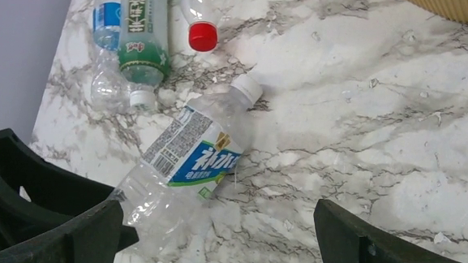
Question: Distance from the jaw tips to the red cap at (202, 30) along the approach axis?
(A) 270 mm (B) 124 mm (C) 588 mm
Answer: (A)

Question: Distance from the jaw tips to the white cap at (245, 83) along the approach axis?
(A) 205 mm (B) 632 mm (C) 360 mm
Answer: (A)

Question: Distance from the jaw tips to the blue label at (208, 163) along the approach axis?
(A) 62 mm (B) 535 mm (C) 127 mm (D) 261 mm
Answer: (C)

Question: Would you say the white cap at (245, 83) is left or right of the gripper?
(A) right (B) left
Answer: (A)

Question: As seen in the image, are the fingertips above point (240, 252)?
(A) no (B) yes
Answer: (B)

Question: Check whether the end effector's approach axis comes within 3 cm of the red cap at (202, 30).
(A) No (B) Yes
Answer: (A)

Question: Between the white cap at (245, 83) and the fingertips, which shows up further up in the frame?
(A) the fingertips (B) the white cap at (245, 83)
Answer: (B)

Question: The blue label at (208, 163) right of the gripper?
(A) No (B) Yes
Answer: (A)

